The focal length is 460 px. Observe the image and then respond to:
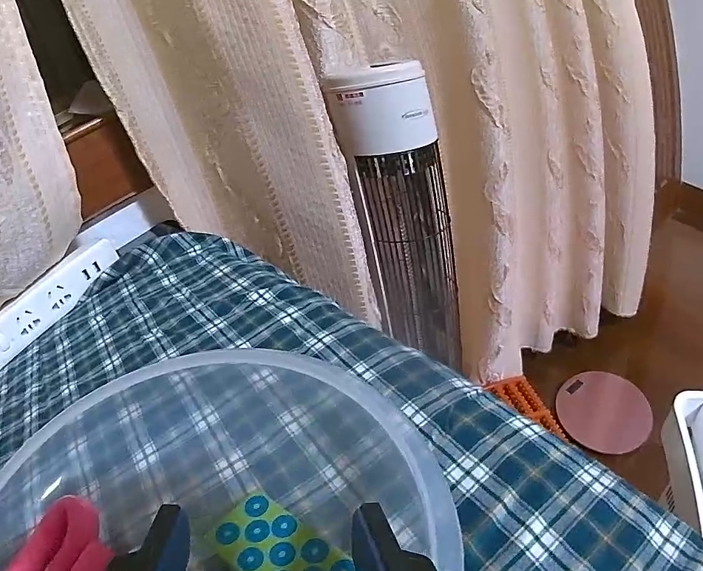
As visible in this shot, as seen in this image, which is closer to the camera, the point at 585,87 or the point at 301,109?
the point at 301,109

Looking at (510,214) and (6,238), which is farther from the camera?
(510,214)

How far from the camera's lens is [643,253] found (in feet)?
3.71

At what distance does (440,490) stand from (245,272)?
26.6 centimetres

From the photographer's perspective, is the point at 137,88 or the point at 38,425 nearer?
the point at 38,425

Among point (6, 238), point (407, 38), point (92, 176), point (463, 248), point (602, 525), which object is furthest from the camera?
point (463, 248)

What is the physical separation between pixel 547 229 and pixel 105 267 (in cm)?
88.4

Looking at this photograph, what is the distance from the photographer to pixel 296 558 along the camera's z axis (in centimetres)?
13.1

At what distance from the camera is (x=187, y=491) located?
18.3cm

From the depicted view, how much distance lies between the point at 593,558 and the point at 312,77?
1.446ft

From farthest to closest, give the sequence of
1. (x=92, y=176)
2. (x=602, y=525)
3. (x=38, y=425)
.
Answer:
(x=92, y=176), (x=38, y=425), (x=602, y=525)

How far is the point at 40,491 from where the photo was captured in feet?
0.59

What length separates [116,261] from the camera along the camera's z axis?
0.42 meters

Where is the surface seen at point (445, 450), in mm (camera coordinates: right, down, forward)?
(40, 65, 174)

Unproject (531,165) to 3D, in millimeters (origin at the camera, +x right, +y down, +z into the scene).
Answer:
(366, -257, 859)

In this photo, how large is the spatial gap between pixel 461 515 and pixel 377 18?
27.70 inches

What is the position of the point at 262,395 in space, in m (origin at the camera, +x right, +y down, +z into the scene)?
(-0.045, 0.056, 0.224)

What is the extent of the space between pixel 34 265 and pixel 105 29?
28.1 centimetres

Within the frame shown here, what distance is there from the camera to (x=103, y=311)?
379 mm

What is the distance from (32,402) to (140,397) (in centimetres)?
15.0

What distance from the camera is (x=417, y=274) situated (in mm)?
633

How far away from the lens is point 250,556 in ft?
0.44

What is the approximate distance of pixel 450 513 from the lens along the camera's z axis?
0.396 ft
